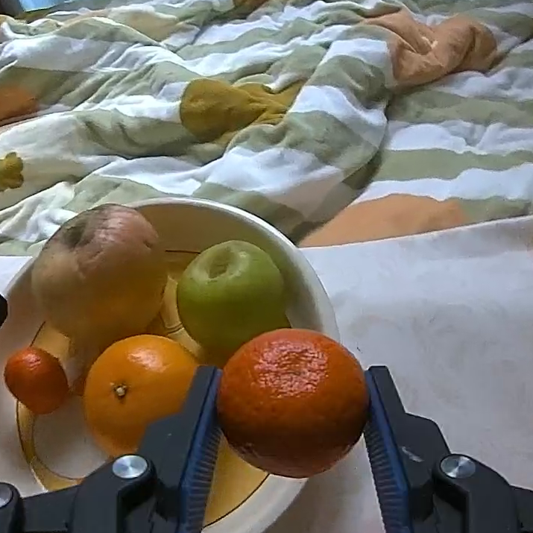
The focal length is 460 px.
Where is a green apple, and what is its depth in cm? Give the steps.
Position in the image: (232, 289)
Opposite edges: (180, 319), (279, 270)
Apparent size = sqrt((279 - 180)^2 + (319 - 270)^2) = 110 px
Actual size ≈ 4.9 cm
Distance from the camera = focal length * actual size / apparent size = 460 * 4.9 / 110 = 20.5 cm
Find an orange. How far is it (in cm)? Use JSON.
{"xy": [137, 383], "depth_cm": 17.0}
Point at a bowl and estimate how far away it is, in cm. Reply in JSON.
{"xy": [37, 454], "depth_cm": 20.3}
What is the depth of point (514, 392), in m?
0.20
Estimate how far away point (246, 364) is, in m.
0.10
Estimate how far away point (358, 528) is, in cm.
17.7
